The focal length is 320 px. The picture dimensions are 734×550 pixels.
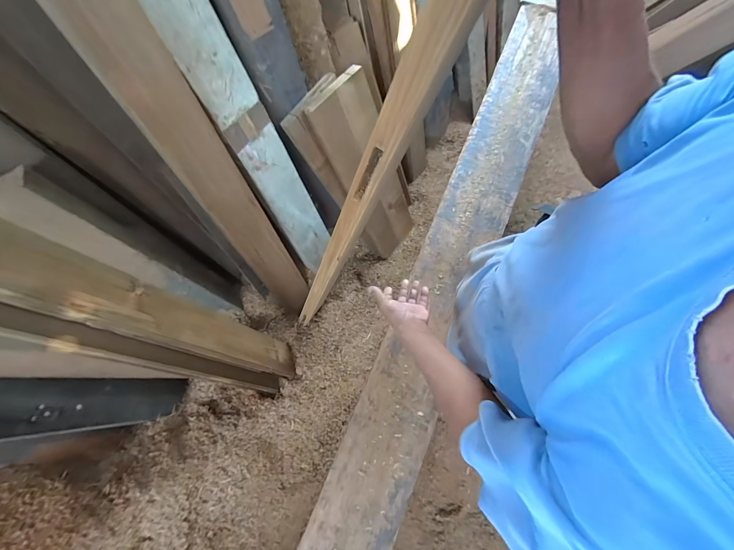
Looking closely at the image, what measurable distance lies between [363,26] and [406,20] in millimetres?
132

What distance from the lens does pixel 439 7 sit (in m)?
0.247

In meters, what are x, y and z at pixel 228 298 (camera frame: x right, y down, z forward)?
(-0.451, 0.076, 1.034)

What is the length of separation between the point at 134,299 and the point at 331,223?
0.665 metres

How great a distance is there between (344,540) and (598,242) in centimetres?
71.9

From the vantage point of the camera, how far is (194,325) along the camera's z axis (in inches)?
28.72

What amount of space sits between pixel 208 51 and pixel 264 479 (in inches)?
41.34

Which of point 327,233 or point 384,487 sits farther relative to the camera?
point 327,233

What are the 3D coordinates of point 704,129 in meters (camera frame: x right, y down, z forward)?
(0.247, -0.107, 0.232)

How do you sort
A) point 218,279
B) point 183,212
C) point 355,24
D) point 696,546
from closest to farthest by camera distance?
point 696,546 < point 183,212 < point 355,24 < point 218,279

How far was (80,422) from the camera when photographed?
28.27 inches

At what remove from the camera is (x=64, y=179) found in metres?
0.648

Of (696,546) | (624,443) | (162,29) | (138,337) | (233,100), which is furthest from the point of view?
(233,100)

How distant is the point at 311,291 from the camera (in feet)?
2.680

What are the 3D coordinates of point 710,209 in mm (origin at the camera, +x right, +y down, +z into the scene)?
(213, -41, 197)

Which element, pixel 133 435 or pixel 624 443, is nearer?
pixel 624 443

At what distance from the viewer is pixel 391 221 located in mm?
1188

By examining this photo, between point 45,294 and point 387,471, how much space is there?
0.683 metres

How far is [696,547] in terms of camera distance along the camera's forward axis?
13.9 cm

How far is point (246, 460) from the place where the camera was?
0.905m

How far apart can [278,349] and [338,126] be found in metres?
0.688

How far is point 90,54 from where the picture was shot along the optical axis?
0.475 metres

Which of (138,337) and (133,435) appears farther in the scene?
(133,435)
